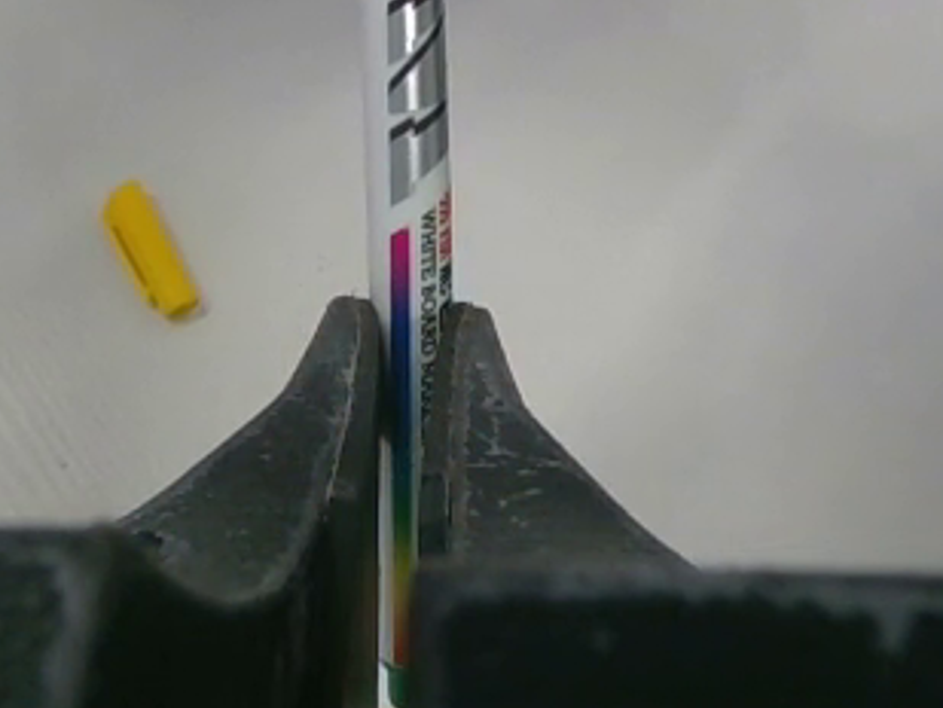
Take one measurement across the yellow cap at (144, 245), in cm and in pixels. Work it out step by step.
Real size ≈ 4.3 cm
Edges: (117, 189), (179, 315)
Size in pixels = √((179 − 117)² + (315 − 189)²) = 140 px
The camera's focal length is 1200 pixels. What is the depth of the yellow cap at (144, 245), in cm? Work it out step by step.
Depth = focal length × real size ÷ size in pixels = 1200 × 4.3 ÷ 140 = 36.9 cm
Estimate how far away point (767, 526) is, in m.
0.385
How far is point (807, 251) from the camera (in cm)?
45.0
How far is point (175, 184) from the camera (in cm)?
36.6
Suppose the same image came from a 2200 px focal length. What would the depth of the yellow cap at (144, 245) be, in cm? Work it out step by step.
Depth = focal length × real size ÷ size in pixels = 2200 × 4.3 ÷ 140 = 67.6 cm
